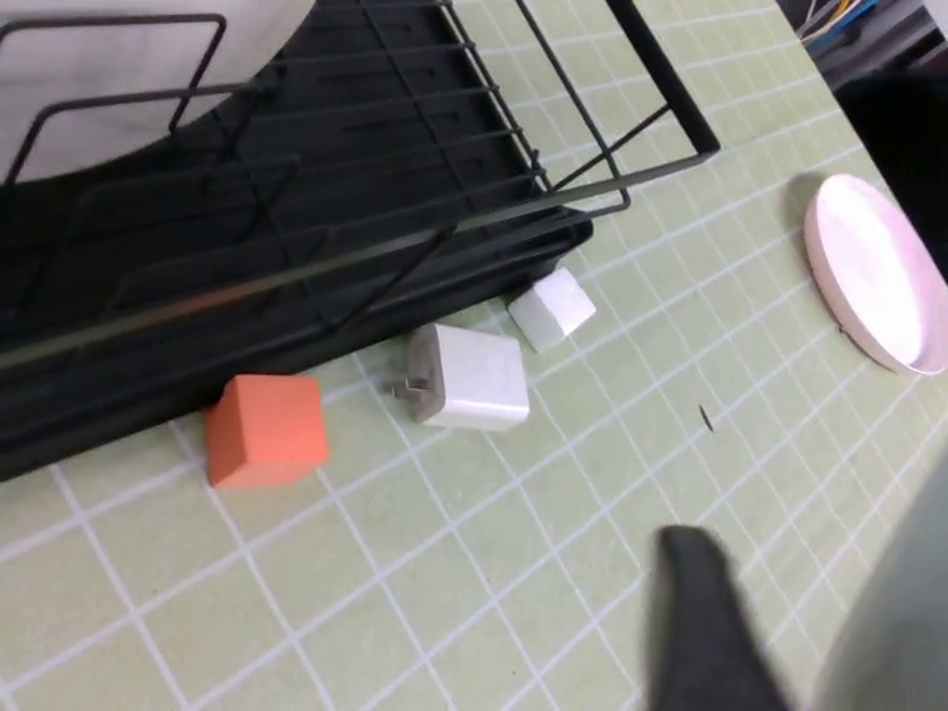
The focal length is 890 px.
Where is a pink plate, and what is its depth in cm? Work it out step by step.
Pixel: (876, 267)
Opposite edges: (820, 183), (935, 374)
Span in pixels = sqrt((935 - 820)**2 + (374 - 183)**2) = 223 px
Real span ~ 18.9 cm
Depth = focal length * real span / span in pixels = 890 * 18.9 / 223 = 75.4 cm
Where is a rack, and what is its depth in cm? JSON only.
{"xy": [296, 177], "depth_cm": 44.5}
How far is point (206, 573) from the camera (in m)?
0.358
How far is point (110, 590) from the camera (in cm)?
33.5
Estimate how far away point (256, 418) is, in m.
0.356
